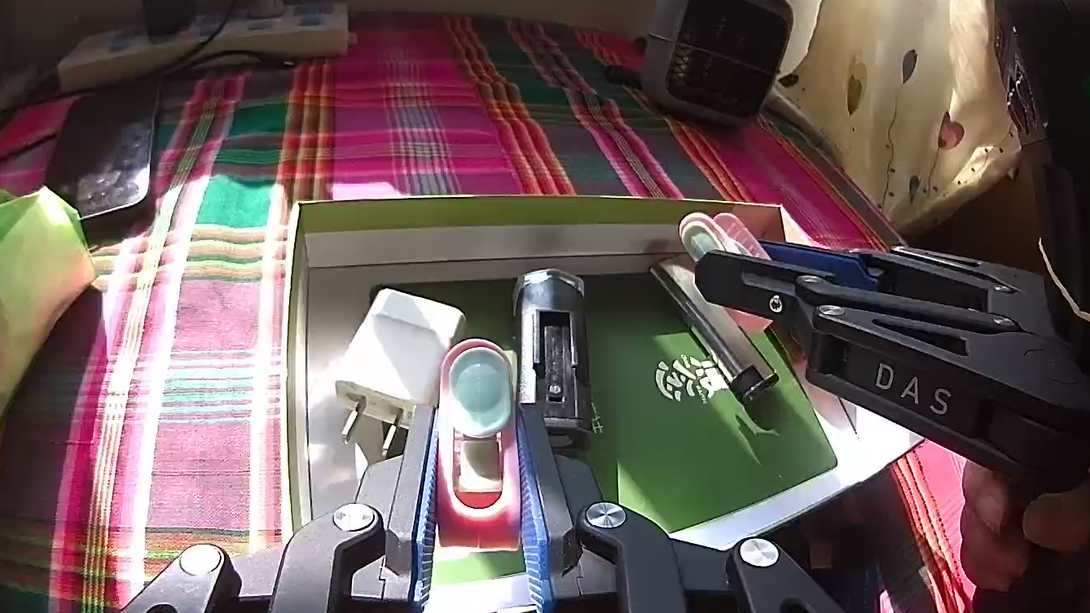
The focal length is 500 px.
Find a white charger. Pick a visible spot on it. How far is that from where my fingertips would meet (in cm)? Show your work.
Where the fingertips would meet: at (470, 420), depth ~ 13.1 cm
White charger: at (389, 366), depth ~ 15.2 cm
Forward = object depth - fingertip depth = 15.2 - 13.1 = 2.1 cm
Right of the fingertips ~ -2.5 cm
Down from the fingertips ~ -1.1 cm
Distance = sqrt(forward**2 + right**2 + down**2) = sqrt(2.1**2 + (-2.5)**2 + (-1.1)**2) = 3.4 cm
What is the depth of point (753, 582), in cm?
5.7
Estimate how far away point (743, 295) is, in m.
0.148
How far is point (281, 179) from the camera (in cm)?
23.8
